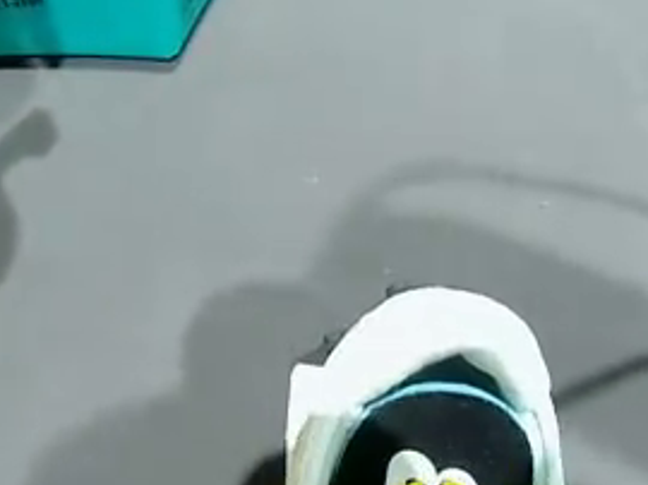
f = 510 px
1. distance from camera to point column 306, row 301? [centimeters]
23.2 cm
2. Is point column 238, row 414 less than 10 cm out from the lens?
No
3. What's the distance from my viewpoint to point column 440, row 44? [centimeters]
30.1 cm
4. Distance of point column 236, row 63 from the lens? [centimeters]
28.9 cm
